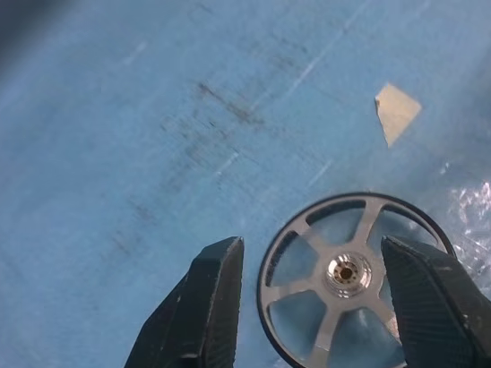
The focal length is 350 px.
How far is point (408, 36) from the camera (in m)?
0.210
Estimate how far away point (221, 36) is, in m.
0.248
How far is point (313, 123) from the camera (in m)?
0.211
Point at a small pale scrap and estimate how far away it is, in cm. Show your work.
Location: (397, 109)
Endpoints: (375, 101), (407, 126)
Size in the image = sqrt((407 - 375)^2 + (126 - 101)^2) = 41 px
Real size: about 2.4 cm
Distance from the camera = focal length * real size / size in the image = 350 * 2.4 / 41 = 20.5 cm
